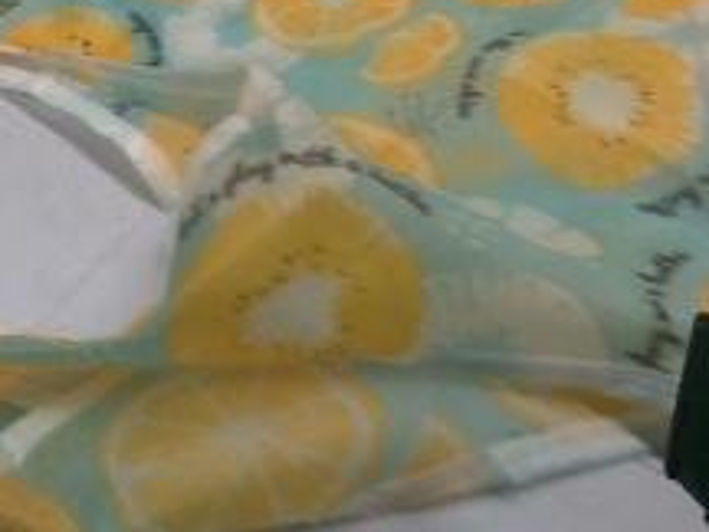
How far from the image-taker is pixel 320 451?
0.129m

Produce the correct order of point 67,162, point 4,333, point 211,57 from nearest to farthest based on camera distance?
point 4,333
point 67,162
point 211,57

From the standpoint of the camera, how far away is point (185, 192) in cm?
13.8

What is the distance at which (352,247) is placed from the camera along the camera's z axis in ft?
0.423

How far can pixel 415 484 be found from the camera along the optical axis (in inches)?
5.37

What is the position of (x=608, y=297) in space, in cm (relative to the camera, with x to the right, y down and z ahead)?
(4.6, 0.6, 14.0)

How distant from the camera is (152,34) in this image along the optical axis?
0.217 metres

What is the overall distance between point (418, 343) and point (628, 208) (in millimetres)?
66

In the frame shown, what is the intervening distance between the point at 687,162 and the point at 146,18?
158mm

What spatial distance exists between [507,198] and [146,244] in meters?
0.087

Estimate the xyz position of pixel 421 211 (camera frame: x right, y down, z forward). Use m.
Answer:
(0.012, -0.010, 0.133)

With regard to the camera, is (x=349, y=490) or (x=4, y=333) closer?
(x=349, y=490)

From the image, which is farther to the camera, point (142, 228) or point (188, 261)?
point (142, 228)

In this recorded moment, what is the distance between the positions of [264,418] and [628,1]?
0.155 m

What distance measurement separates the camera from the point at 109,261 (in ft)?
0.550

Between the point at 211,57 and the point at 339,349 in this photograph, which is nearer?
the point at 339,349

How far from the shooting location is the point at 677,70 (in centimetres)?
19.3

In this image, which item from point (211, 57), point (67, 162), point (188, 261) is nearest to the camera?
point (188, 261)

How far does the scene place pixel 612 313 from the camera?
139mm

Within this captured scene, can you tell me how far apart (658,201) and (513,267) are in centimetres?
5.6

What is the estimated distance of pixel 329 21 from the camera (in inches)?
8.68

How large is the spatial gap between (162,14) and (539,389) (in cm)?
16.1

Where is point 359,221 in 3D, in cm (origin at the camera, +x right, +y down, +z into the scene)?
(0.0, -0.8, 12.9)
